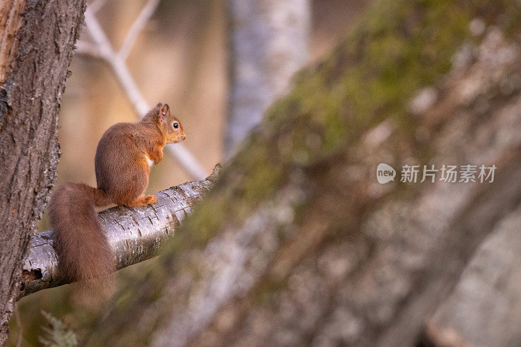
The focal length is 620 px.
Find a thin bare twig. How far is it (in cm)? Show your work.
Pixel: (131, 83)
Opposite edges: (86, 10), (197, 178)
Apparent size = √((197 - 86)² + (178 - 10)²) = 201 px
Real size ≈ 54.2 cm
Depth = focal length × real size / apparent size = 620 × 54.2 / 201 = 167.2 cm
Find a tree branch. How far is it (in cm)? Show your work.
Pixel: (122, 234)
Opposite edges: (22, 279), (215, 178)
Apparent size = √((215 - 22)² + (279 - 178)²) = 218 px
Real size ≈ 31.9 cm
Depth = focal length × real size / apparent size = 620 × 31.9 / 218 = 90.7 cm
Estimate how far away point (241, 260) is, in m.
0.52
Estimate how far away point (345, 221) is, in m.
0.51
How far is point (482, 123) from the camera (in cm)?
49.9
